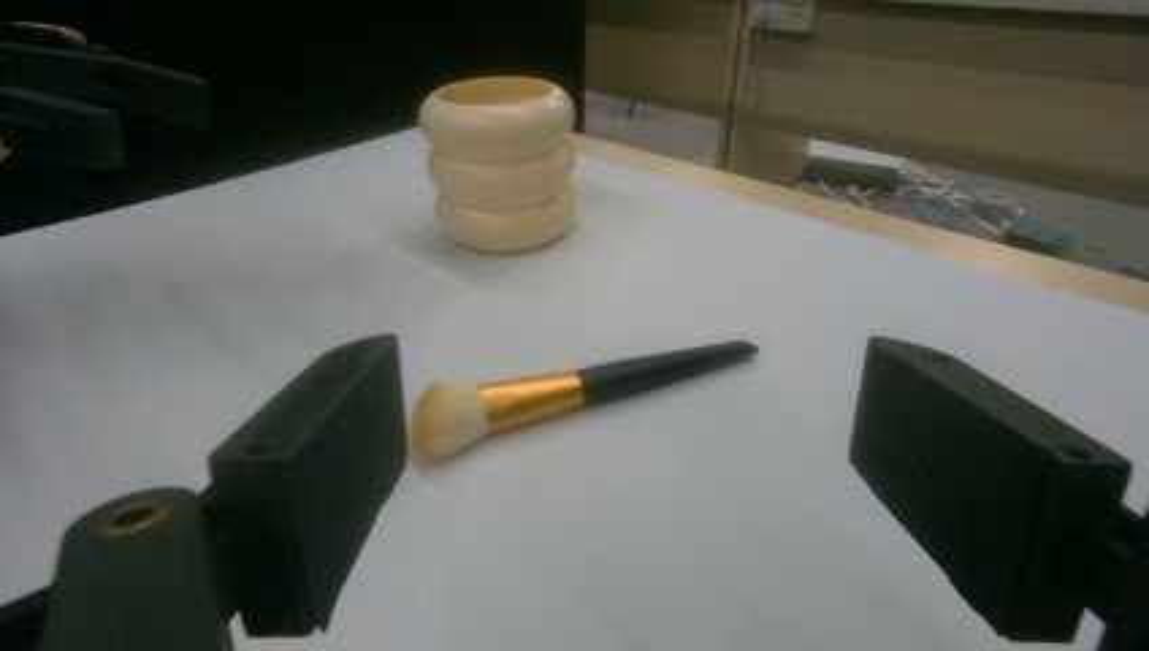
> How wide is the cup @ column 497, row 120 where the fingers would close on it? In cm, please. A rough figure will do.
10 centimeters
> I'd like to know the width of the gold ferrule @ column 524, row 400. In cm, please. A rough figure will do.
2 centimeters
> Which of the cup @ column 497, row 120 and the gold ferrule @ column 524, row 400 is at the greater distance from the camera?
the cup
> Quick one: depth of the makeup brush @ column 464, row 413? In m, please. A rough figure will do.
0.25 meters
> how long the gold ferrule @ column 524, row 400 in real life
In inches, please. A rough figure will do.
2 inches
